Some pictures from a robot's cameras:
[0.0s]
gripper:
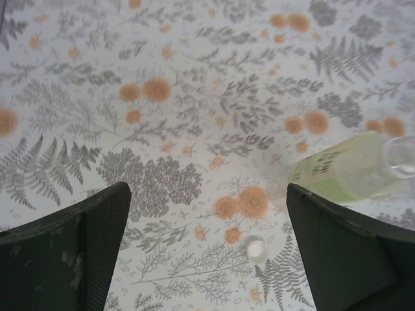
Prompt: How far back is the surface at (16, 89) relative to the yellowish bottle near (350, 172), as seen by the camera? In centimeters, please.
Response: About 15.3 cm

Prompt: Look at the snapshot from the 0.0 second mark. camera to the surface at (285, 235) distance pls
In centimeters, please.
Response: About 36.3 cm

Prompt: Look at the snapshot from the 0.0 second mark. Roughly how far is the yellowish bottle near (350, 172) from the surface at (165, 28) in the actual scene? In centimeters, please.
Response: About 35.9 cm

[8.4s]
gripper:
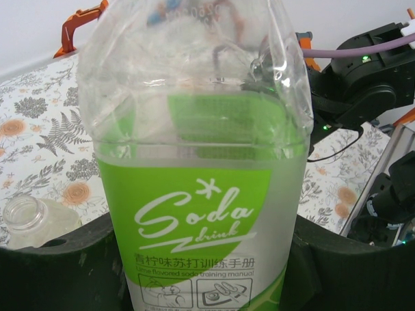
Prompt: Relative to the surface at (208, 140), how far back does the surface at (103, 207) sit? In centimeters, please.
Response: About 37.7 cm

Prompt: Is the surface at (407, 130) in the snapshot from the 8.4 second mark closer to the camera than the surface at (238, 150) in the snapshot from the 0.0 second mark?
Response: No

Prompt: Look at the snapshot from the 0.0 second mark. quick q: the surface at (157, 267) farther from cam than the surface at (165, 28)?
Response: No

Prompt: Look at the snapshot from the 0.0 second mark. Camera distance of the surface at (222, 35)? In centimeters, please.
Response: About 43.0 cm

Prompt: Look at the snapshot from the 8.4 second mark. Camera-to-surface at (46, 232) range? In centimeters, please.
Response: About 22.2 cm

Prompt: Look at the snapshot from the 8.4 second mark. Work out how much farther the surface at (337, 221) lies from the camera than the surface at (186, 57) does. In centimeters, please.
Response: About 43.6 cm

